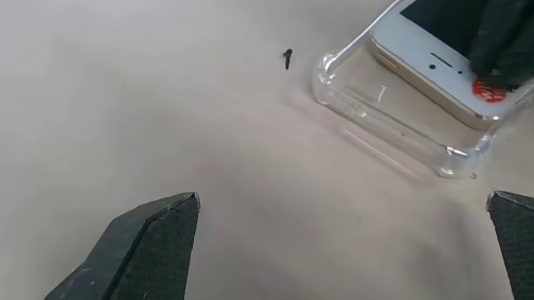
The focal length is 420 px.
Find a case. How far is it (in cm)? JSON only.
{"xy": [354, 85], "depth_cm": 13.7}
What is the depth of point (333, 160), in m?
0.13
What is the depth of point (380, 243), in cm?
11.5
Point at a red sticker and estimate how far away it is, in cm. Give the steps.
Location: (493, 95)
Opposite edges: (472, 86), (503, 100)
Size in pixels = sqrt((503 - 472)^2 + (100 - 86)^2) = 34 px
Real size ≈ 1.0 cm
Depth = focal length * real size / size in pixels = 420 * 1.0 / 34 = 12.4 cm
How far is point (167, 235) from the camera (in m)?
0.08
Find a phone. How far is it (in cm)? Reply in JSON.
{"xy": [422, 39], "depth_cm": 13.9}
